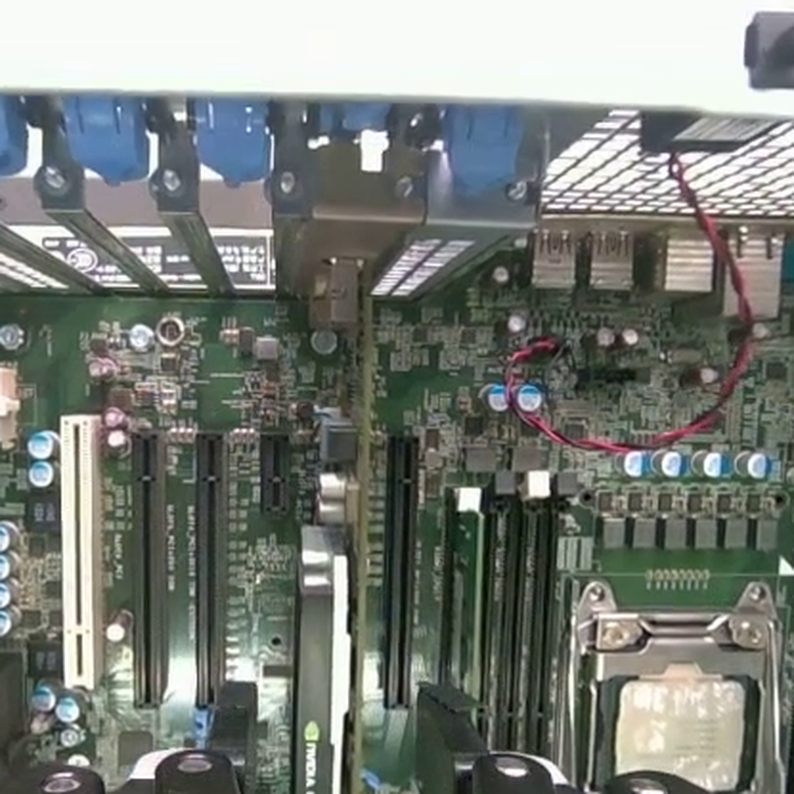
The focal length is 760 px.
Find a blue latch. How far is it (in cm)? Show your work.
Position in the image: (106, 132)
Edge pixels: (67, 139), (148, 139)
Span in pixels = 148 - 67 = 81 px
True span ≈ 1.3 cm
Depth = focal length * true span / span in pixels = 760 * 1.3 / 81 = 12.2 cm
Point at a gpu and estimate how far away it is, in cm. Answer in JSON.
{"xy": [324, 706], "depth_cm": 17.6}
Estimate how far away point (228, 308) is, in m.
0.24
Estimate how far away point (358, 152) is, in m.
0.13
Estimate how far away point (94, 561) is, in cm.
23.8
